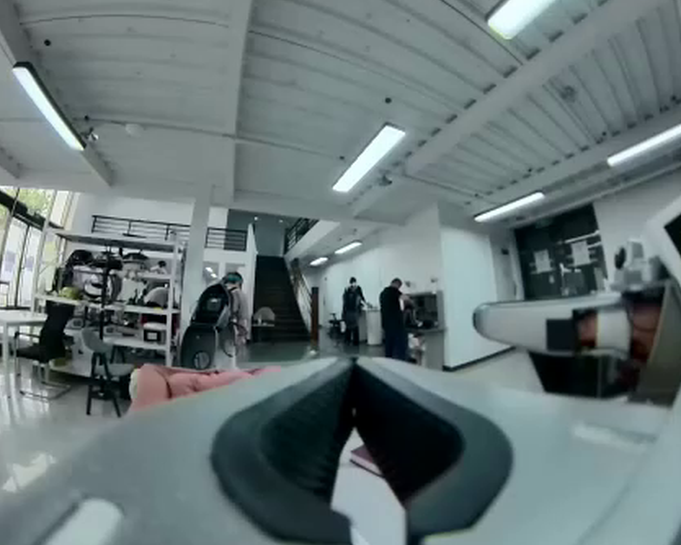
(1) Depth order question: does the chair at 177,381 come after point 172,163 going away from the camera?
Solution: no
(2) Is point 253,43 more remote from the camera than point 188,167?
Solution: no
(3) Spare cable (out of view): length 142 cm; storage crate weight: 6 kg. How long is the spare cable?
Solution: The spare cable is 142 cm long.
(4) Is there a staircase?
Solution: Yes, there is a dark staircase in the background.
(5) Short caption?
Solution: Gripper view of a bright workshop
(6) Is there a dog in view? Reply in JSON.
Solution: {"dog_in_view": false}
